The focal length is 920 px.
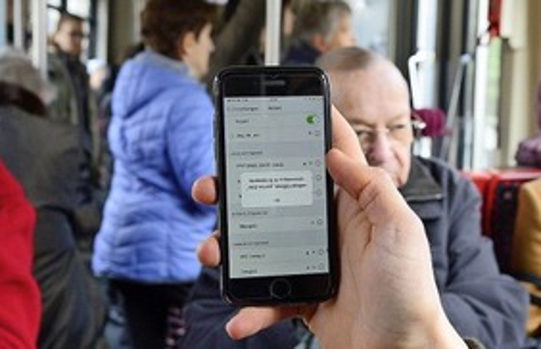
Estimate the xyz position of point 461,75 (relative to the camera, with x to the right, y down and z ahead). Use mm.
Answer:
(1235, -641, 5984)

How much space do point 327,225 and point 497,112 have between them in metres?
4.42

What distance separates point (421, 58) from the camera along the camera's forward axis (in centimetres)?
654

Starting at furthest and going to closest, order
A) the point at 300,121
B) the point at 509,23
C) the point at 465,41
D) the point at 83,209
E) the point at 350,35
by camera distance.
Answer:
the point at 465,41, the point at 509,23, the point at 350,35, the point at 83,209, the point at 300,121

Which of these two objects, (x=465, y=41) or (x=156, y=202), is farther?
(x=465, y=41)

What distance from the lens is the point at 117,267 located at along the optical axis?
326 centimetres

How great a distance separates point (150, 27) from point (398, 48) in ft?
14.4

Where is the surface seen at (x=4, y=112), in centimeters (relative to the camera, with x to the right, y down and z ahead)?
(-76, -18, 258)

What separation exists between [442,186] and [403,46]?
18.6ft

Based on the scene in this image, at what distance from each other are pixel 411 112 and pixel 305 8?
2.29 m

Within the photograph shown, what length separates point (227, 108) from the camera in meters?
0.91

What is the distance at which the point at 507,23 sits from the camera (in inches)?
187

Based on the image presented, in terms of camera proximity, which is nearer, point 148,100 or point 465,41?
point 148,100

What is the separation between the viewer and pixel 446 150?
461 cm

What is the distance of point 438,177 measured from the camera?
187cm

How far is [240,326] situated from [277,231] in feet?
0.33

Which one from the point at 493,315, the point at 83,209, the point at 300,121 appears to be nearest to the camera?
the point at 300,121

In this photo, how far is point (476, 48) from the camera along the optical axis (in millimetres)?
5557

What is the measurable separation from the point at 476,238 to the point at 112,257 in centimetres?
176

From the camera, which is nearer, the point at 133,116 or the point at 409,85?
the point at 409,85

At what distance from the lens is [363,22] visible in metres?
9.60

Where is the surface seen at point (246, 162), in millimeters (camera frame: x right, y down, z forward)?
(-24, -12, 907)

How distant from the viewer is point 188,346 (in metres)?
1.73
